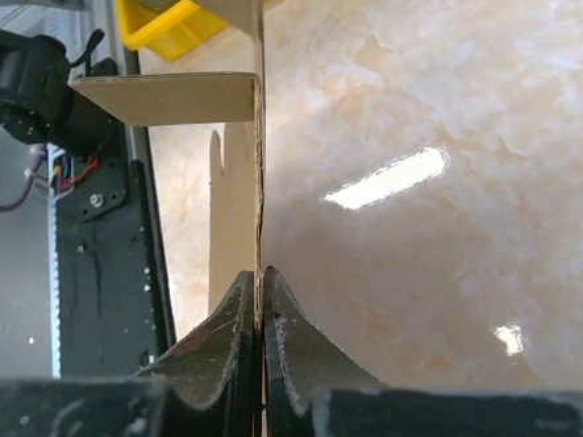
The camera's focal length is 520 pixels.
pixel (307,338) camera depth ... 9.6 centimeters
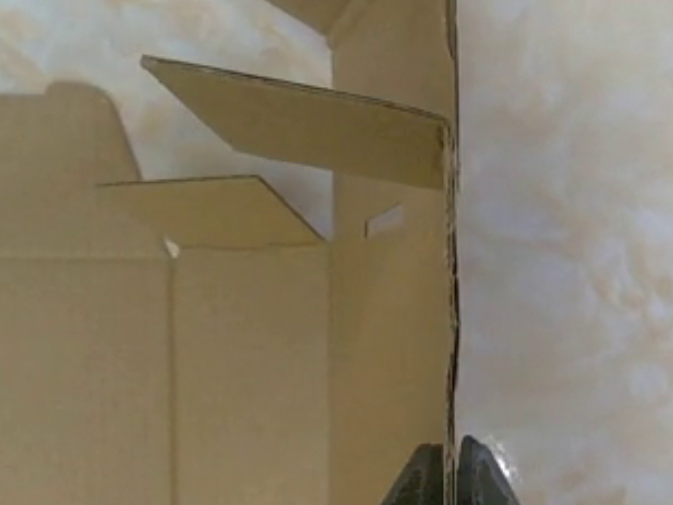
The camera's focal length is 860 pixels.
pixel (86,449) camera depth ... 24.8 centimeters
